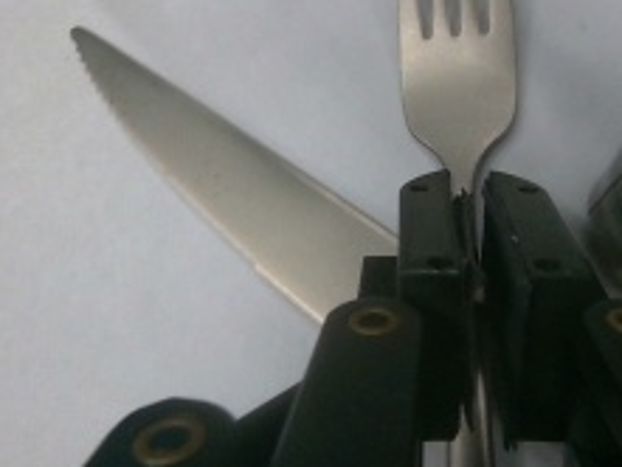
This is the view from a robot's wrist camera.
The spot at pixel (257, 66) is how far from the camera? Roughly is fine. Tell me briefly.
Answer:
About 132 millimetres from the camera.
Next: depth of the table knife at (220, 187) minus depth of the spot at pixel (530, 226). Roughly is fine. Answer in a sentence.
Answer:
It's 46 millimetres deeper.
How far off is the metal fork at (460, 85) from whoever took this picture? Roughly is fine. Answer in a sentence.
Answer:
Its depth is about 110 millimetres.
